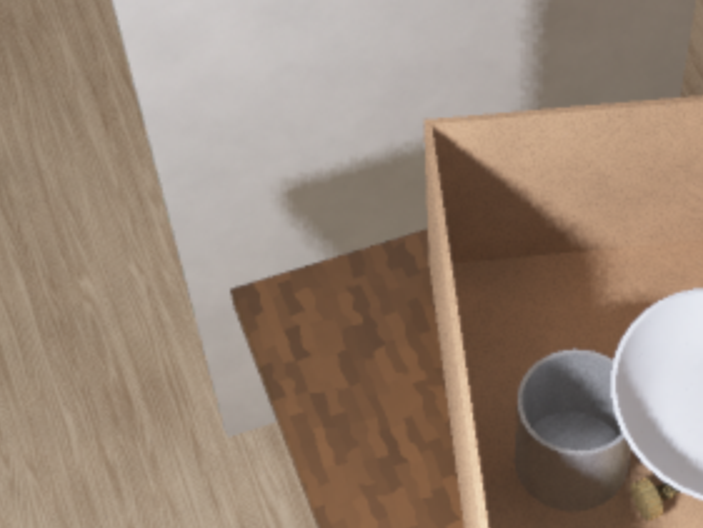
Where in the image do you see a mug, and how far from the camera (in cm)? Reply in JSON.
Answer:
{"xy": [569, 421], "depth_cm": 119.1}

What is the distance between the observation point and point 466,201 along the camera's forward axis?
1217 millimetres

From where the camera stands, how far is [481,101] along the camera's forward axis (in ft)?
5.317

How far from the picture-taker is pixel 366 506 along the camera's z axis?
1170 millimetres

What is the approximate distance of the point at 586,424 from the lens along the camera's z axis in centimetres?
118.9

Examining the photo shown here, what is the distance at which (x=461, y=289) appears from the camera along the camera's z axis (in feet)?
4.154
